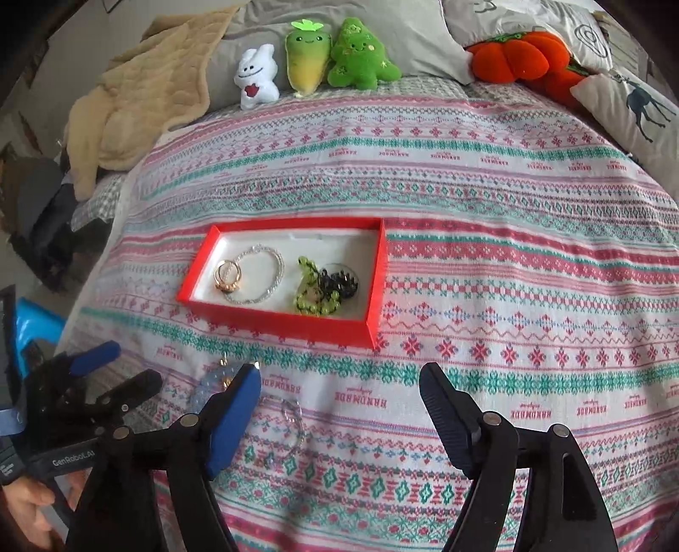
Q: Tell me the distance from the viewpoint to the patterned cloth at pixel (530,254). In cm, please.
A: 21.4
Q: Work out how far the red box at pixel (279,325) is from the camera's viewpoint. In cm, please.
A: 20.7
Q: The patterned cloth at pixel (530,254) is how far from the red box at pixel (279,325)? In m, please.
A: 0.252
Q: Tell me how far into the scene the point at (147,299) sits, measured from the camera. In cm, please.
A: 27.2
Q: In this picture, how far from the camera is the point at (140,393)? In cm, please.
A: 12.7
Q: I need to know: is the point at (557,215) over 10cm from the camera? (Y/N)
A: Y
